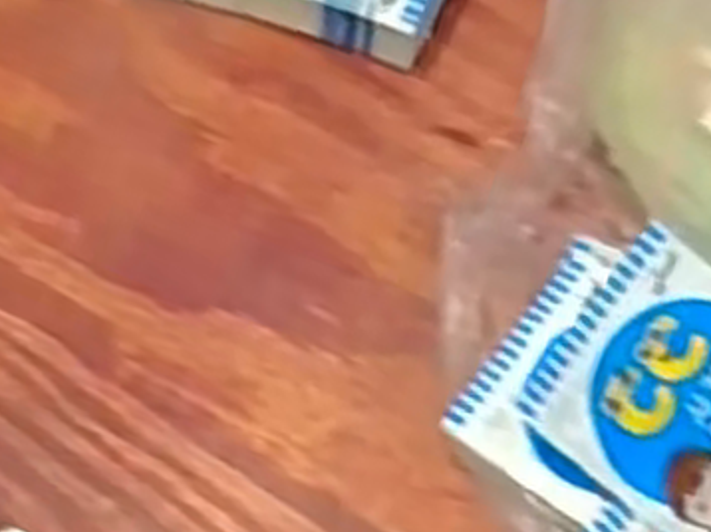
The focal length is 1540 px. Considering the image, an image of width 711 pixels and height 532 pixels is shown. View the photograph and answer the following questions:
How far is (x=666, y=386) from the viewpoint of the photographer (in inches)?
16.32

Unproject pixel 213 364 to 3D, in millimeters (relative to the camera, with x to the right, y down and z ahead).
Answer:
(-42, 29, 458)

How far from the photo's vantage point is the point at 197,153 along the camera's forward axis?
1.616 ft

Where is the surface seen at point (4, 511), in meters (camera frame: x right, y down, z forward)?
(-0.100, 0.070, 0.439)

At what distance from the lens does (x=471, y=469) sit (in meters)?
0.434

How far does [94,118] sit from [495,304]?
0.147 meters

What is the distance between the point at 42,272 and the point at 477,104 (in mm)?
148

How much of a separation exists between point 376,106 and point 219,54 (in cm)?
5.6

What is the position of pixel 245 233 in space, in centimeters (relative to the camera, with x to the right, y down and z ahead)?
(-3.5, -1.0, 48.1)

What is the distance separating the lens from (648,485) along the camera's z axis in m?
0.404

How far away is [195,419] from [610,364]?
4.78 inches

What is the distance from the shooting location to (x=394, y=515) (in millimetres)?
433

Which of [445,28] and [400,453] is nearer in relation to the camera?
[400,453]

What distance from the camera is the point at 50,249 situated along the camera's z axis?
1.572 feet

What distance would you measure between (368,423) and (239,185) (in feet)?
0.303

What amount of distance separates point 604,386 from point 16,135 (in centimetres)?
20.8

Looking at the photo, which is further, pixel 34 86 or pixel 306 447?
pixel 34 86

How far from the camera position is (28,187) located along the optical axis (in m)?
0.488

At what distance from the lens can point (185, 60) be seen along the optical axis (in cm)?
50.9

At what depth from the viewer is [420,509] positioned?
1.419ft

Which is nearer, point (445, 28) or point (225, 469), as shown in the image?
point (225, 469)
